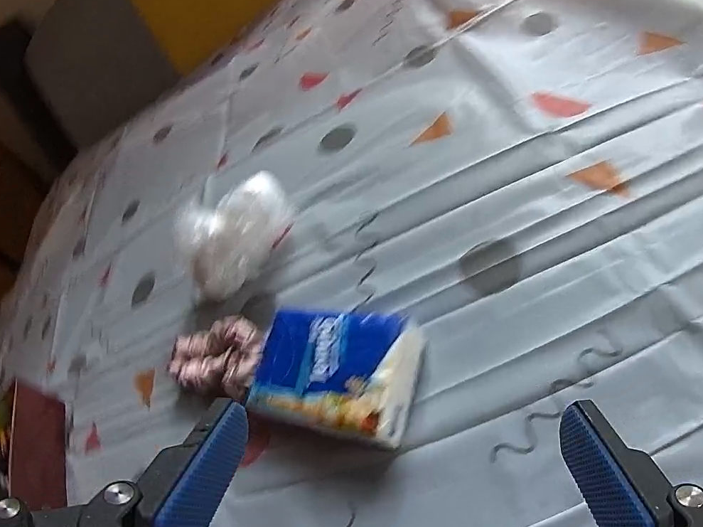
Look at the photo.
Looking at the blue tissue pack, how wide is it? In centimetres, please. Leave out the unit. 5.2
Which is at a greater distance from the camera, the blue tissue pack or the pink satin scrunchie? pink satin scrunchie
